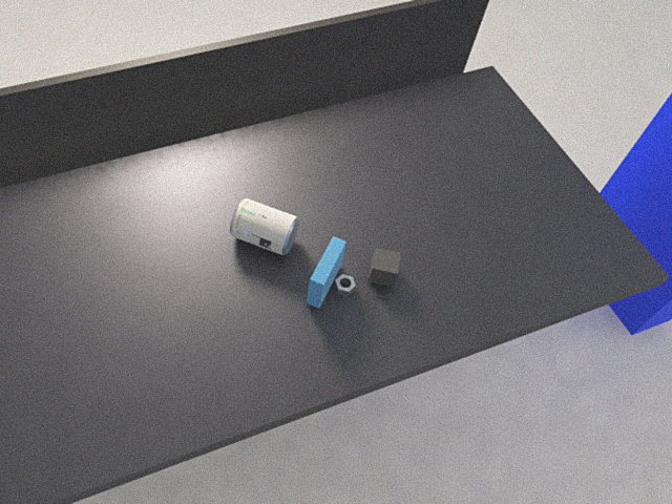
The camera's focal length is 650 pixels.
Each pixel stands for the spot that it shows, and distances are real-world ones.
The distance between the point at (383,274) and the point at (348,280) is 65 millimetres.
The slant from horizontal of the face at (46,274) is 0 degrees.
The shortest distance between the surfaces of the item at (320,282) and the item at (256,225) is 71 millimetres.
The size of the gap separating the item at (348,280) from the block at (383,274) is 30 millimetres.
